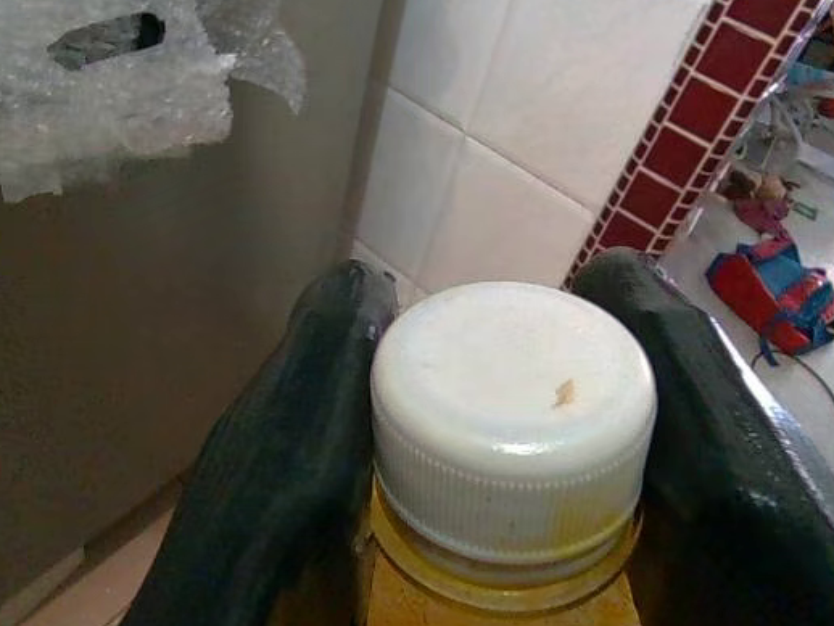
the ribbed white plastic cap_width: 2.6 cm
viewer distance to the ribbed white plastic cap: 6.0 cm
